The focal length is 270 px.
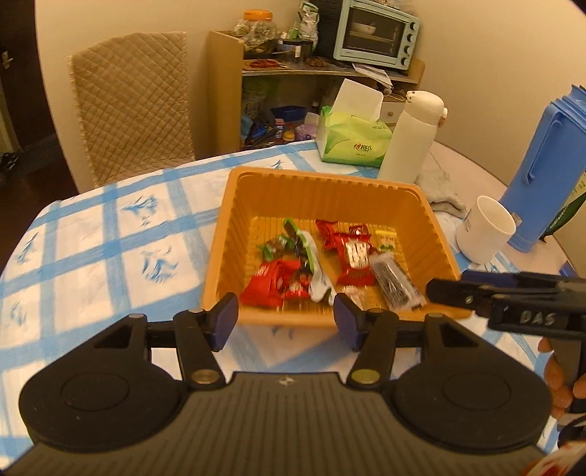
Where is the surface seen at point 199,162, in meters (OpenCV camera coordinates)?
(-0.155, -0.123, 0.460)

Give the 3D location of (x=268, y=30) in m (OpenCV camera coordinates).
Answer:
(-0.066, -0.759, 0.828)

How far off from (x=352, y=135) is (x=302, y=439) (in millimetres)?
488

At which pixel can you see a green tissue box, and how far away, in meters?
(353,141), 0.465 meters

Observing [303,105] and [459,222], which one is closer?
[459,222]

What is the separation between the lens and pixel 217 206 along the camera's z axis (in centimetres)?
39.0

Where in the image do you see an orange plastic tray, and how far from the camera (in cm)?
(330, 187), 36.2 cm

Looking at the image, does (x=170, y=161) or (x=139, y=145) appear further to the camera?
(x=170, y=161)

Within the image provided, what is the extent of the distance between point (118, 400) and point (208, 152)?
1384 millimetres

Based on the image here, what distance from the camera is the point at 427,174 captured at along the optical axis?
48.0 centimetres

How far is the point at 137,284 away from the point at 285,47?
0.946 m

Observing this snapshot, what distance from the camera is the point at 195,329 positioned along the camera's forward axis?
0.083 meters

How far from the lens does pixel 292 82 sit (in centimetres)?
122.0

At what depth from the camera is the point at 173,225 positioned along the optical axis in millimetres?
355

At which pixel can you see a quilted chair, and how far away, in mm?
(132, 106), 791 mm

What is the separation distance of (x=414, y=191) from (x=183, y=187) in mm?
352

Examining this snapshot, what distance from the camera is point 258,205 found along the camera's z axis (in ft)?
1.223

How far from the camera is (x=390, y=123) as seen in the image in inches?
47.00

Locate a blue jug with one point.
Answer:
(549, 157)

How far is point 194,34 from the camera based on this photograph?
0.861 metres

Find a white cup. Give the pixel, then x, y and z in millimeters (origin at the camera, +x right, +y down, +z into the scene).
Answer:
(485, 240), at (298, 13, 328)
